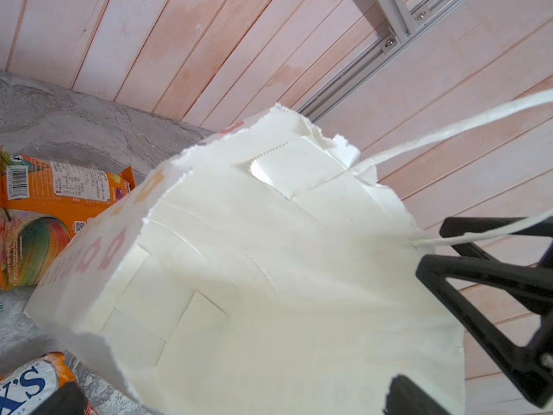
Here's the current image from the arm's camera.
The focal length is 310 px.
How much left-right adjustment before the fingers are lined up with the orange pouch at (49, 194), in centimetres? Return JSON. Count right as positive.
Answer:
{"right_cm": -18.9}
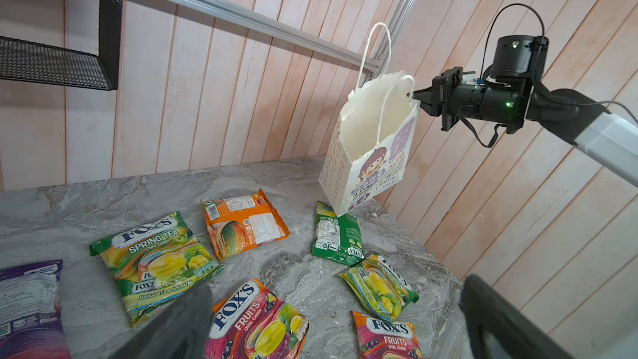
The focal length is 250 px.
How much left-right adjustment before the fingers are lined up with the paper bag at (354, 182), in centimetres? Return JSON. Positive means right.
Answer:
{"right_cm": 3.5}
